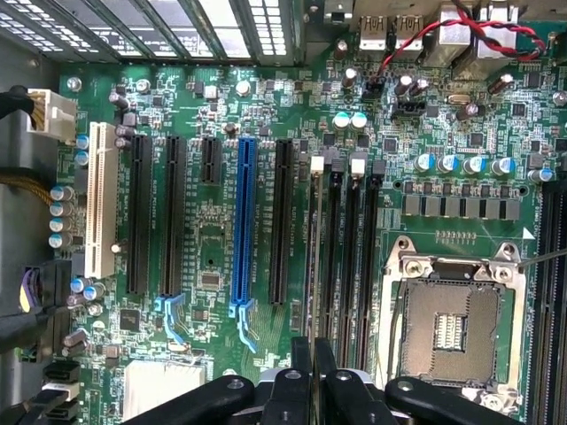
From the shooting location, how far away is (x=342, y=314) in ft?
0.641

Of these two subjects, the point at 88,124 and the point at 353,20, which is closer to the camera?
the point at 353,20

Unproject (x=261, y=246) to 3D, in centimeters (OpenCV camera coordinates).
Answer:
(-1.2, 1.7, 20.0)

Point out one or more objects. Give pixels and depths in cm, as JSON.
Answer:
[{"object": "CPU socket", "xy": [452, 330], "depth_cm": 19.2}, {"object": "green motherboard", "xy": [208, 240], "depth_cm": 20.2}]

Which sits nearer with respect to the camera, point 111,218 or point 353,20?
point 353,20

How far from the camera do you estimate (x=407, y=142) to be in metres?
0.192

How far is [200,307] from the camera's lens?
0.668 feet

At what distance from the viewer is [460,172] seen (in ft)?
0.625

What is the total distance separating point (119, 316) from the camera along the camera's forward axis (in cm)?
20.7

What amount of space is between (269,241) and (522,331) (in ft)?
0.486

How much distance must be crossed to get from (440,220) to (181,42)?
0.550ft

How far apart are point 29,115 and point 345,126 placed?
162 mm

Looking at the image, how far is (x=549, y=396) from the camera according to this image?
0.189 m

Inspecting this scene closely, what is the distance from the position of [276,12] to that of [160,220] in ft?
0.412

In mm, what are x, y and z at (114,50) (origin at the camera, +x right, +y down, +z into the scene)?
(-92, -91, 189)

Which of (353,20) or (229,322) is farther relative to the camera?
(229,322)

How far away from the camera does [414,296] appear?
7.59 inches

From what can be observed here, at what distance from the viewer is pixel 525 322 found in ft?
0.622
